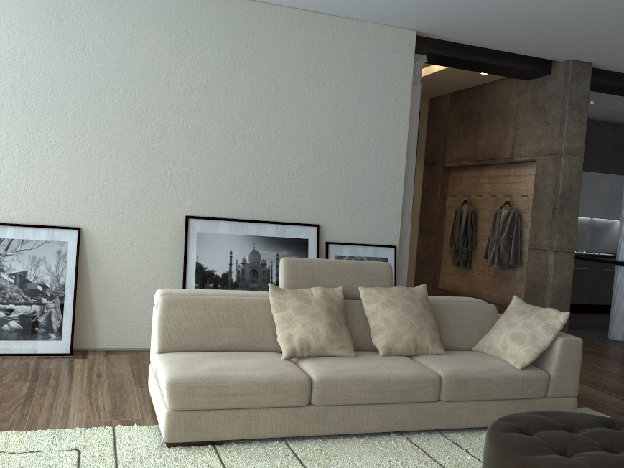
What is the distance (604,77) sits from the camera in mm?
6994

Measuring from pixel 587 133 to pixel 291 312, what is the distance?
779 centimetres

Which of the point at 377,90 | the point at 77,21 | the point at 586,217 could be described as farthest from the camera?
the point at 586,217

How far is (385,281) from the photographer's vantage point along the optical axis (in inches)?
169

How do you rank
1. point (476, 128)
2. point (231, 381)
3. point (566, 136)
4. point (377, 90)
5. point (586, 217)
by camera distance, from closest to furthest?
point (231, 381) < point (377, 90) < point (566, 136) < point (476, 128) < point (586, 217)

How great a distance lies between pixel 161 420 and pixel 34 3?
3.41 metres

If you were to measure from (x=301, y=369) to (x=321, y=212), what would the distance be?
231 centimetres

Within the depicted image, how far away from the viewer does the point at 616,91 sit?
734 centimetres

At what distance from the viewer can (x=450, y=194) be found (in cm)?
874

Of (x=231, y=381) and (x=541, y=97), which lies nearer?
(x=231, y=381)

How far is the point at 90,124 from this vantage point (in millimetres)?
5041

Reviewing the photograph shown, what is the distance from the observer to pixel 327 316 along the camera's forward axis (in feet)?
12.7

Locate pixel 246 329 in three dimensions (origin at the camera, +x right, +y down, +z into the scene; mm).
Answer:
(-394, 578, 3841)

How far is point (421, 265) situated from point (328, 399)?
5.93 meters

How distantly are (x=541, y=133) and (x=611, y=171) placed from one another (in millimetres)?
3978

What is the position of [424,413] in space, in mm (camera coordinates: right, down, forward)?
(643, 1033, 3649)

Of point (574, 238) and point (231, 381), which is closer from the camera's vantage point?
point (231, 381)

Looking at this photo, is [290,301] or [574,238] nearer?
[290,301]

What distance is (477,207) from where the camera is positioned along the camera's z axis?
26.6 feet

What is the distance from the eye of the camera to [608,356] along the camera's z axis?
6.46 metres

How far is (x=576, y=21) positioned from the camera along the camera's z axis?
530 cm

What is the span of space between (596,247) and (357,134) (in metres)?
6.54

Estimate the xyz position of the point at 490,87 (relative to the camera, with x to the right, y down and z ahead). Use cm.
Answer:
(219, -180, 781)
